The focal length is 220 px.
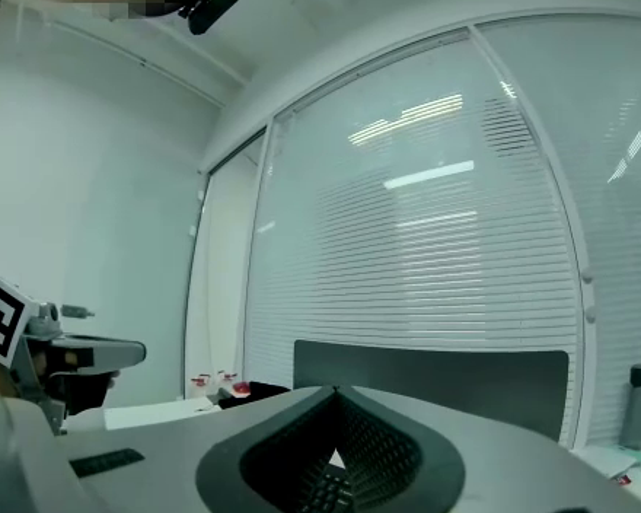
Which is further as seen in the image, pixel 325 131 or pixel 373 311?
pixel 325 131

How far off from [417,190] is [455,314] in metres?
0.384

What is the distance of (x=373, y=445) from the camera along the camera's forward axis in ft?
0.213

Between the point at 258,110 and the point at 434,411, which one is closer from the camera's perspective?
the point at 434,411

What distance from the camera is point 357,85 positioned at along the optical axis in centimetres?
95.4

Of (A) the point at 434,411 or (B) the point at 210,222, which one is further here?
(B) the point at 210,222

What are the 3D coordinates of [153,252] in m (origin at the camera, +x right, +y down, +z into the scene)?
(-1.289, -0.048, 1.514)

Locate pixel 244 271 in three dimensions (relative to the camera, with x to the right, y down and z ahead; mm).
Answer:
(-371, 71, 1047)

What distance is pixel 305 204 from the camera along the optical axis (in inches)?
36.55

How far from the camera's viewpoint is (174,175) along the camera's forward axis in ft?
5.675

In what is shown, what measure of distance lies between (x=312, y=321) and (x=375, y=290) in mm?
256

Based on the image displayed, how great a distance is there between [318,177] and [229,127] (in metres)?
1.404

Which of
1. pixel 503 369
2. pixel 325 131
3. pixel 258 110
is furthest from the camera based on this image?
pixel 258 110

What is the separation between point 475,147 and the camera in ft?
1.754

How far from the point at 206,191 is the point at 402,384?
2.102 m

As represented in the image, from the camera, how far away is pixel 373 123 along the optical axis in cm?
81.5

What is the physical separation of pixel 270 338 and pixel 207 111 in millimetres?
2464

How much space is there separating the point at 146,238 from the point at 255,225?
108.9 centimetres

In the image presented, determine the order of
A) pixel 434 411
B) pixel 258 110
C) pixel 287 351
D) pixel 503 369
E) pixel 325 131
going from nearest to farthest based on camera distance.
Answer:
pixel 434 411
pixel 503 369
pixel 287 351
pixel 325 131
pixel 258 110

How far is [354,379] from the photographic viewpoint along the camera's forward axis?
0.566m

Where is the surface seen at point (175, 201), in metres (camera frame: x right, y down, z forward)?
(-1.231, -0.475, 1.709)

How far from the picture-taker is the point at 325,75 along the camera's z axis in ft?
3.732

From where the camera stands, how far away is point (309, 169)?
3.203 ft
